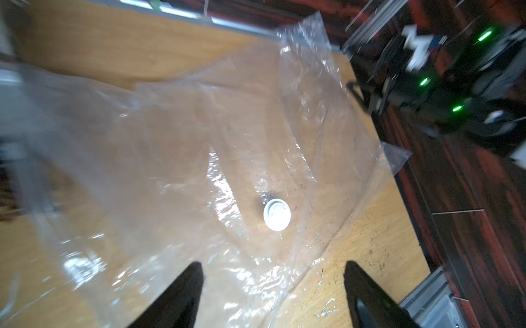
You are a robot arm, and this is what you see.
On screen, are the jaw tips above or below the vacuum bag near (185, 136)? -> below
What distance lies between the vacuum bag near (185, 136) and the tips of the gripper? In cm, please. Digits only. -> 30.0
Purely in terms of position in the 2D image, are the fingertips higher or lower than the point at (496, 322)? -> higher
